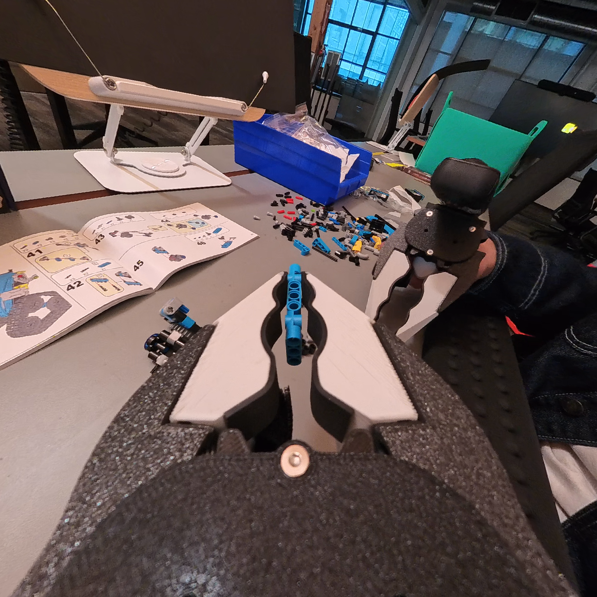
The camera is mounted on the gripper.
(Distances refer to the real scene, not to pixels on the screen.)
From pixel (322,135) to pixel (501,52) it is 679.5 centimetres.
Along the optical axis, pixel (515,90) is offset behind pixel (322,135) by 370.9 centimetres.
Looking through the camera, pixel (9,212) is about 28.7 centimetres away.
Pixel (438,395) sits 6.9 centimetres from the camera.
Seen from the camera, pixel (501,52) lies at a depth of 459.8 centimetres.
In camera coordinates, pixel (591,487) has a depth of 22.4 centimetres.
